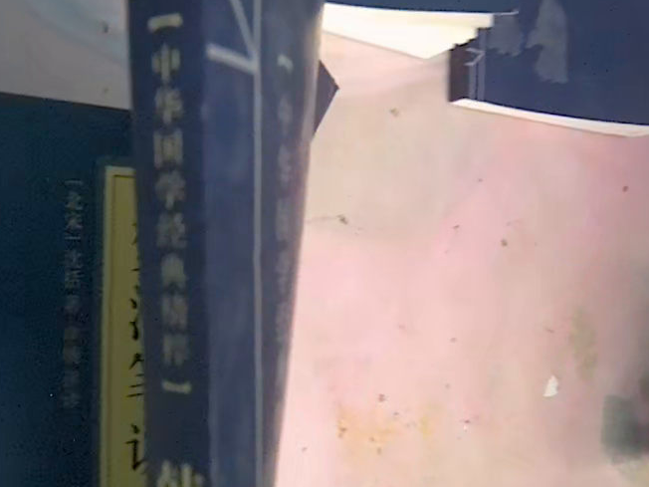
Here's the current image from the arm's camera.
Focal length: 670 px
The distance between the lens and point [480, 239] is 0.315 meters.
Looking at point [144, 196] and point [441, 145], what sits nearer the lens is point [144, 196].
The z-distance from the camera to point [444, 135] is 0.301 meters.
